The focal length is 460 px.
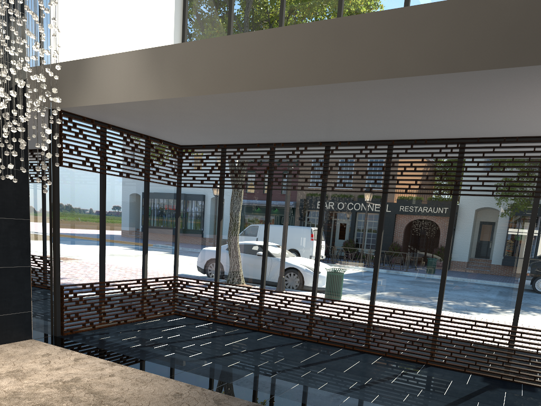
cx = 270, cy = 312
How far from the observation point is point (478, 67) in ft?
10.7

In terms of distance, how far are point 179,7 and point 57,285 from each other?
4714 millimetres

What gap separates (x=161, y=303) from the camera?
7.53 m

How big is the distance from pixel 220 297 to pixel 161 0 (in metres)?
4.46

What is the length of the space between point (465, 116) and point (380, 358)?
119 inches

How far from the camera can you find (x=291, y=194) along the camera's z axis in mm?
6602

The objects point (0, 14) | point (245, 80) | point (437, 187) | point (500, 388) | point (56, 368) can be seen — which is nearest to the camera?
point (0, 14)

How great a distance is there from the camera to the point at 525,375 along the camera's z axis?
5.35 m

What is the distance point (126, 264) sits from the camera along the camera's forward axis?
687 cm

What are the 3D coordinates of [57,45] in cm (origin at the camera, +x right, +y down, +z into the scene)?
(-182, -228, 389)

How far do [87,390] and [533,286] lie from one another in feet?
16.2

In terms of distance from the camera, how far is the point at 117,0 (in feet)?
19.8

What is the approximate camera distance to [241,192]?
7008mm

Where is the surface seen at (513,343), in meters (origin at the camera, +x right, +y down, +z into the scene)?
(2.89, 0.37, 5.42)

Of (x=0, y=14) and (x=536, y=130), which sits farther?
(x=536, y=130)

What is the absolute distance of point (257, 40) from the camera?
406 cm

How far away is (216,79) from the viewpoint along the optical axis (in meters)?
4.30

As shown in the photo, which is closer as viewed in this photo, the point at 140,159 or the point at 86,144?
the point at 86,144

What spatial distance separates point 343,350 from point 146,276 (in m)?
3.28

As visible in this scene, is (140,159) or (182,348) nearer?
(182,348)

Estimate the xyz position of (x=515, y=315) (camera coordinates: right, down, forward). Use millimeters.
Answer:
(2887, 39, 5371)

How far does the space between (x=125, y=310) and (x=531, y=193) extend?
5567 millimetres

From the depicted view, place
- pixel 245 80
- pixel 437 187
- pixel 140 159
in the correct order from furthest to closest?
pixel 140 159 > pixel 437 187 > pixel 245 80
